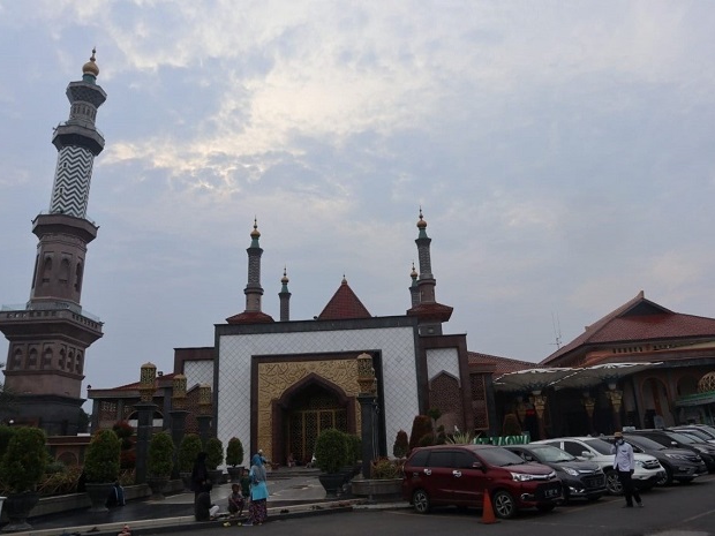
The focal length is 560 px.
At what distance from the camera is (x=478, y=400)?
25767 mm

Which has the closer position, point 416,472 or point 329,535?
point 329,535

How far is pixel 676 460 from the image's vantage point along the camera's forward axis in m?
12.6

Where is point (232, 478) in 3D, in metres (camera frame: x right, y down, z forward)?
(-4.93, 8.35, 22.23)

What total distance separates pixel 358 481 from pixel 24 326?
3454 cm

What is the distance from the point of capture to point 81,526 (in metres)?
11.6

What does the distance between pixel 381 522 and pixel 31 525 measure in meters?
7.51

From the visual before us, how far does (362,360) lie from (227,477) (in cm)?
967

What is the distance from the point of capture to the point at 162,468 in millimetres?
16943

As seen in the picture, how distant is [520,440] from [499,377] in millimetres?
7863

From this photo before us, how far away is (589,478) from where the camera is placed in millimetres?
11008

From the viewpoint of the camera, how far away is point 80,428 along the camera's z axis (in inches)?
1653

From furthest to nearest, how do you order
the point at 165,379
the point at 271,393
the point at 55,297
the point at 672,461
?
1. the point at 55,297
2. the point at 165,379
3. the point at 271,393
4. the point at 672,461

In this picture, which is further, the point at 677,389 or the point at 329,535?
the point at 677,389

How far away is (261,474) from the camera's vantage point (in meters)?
11.1

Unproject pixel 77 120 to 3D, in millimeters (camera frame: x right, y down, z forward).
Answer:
(-21929, -11575, 44541)

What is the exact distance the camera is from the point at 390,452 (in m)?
24.0

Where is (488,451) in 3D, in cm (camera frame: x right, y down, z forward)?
(256, 358, 1084)

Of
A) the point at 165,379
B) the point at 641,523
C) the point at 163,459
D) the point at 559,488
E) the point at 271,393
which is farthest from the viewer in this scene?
the point at 165,379

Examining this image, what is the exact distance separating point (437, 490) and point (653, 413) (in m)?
21.4

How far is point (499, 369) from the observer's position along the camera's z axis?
32.6 meters

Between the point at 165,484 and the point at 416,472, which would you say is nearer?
the point at 416,472

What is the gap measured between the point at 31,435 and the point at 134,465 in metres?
8.01
